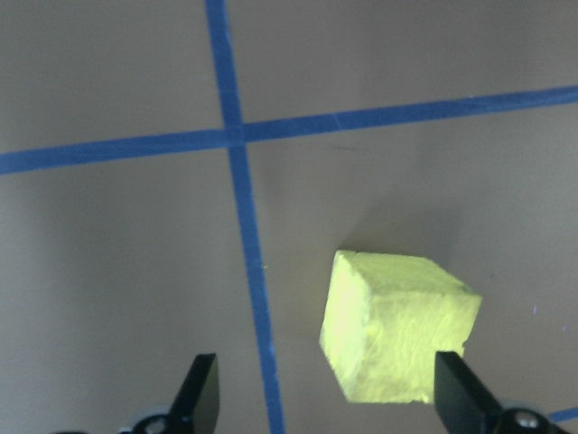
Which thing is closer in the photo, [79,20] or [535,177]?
[79,20]

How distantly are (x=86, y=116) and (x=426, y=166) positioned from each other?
0.607 ft

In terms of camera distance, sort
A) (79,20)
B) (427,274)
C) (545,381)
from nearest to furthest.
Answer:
(79,20) → (427,274) → (545,381)

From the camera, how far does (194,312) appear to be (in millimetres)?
243

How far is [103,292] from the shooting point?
23.1cm

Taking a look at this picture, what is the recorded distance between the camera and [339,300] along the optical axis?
0.766 feet

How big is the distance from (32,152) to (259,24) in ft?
0.423

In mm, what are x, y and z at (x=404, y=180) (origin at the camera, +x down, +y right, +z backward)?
(-20, 64, -244)

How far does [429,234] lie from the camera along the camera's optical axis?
25.6 cm

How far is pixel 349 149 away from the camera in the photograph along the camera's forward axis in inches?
9.18

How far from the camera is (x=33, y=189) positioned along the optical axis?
21.1 centimetres

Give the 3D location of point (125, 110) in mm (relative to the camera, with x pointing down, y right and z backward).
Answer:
(-52, -84, -208)

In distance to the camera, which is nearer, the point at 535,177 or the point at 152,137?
the point at 152,137

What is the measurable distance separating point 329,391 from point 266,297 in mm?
82

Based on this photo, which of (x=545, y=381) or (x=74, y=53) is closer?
(x=74, y=53)

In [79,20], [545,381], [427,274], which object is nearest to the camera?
[79,20]

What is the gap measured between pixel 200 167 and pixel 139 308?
0.289 feet

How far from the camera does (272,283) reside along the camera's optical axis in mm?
246

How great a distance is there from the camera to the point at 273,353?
0.259 meters

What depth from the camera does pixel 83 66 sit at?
7.87 inches

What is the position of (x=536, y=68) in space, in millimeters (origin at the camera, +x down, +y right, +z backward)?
(-84, 140, -240)

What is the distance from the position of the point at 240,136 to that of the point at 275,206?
0.140 ft

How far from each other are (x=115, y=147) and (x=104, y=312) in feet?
0.303
